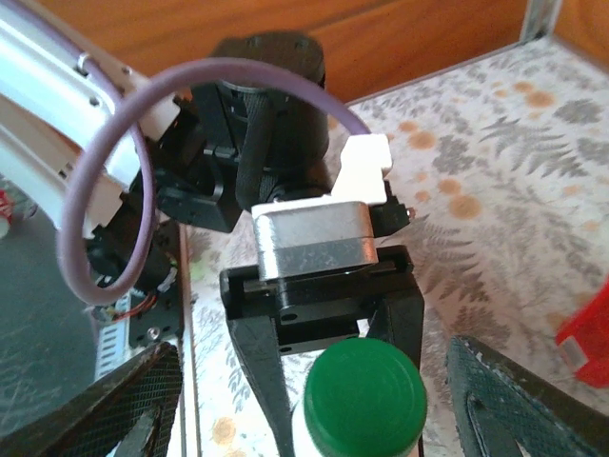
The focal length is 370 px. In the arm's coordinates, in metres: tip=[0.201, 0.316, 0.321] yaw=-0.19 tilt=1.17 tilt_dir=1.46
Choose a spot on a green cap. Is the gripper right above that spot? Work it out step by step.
Green cap: at (364, 402)
Spot straight below the gripper: (329, 387)
Offset right in the picture ≈ 0.011 m
Offset up in the picture ≈ -0.005 m
Picture right, in the arm's axes = (cos(yaw), sin(yaw)) = (cos(-0.19), sin(-0.19)) = (0.982, -0.189)
Picture up, in the arm's axes = (-sin(yaw), cos(yaw)) = (0.189, 0.982)
Move = offset right × picture right + offset up × picture up = 0.011 × (0.982, -0.189) + (-0.005) × (0.189, 0.982) = (0.010, -0.007) m
Target = tip + move = (0.201, 0.316) + (0.010, -0.007) = (0.211, 0.309) m
Distance to move = √(0.010² + (-0.007)²) = 0.012 m
Lined up (within 0.02 m)? 0.012 < 0.02, so yes
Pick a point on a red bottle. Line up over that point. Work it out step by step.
Red bottle: at (582, 338)
Spot straight below the gripper: (329, 387)
Offset right in the picture ≈ 0.189 m
Offset up in the picture ≈ 0.093 m
Picture right, in the arm's axes = (cos(yaw), sin(yaw)) = (cos(-0.19), sin(-0.19)) = (0.982, -0.189)
Picture up, in the arm's axes = (-sin(yaw), cos(yaw)) = (0.189, 0.982)
Move = offset right × picture right + offset up × picture up = 0.189 × (0.982, -0.189) + 0.093 × (0.189, 0.982) = (0.203, 0.056) m
Target = tip + move = (0.201, 0.316) + (0.203, 0.056) = (0.404, 0.372) m
Distance to move = √(0.203² + 0.056²) = 0.211 m
Lined up to begin with (within 0.02 m)? 0.211 ≥ 0.02, so no
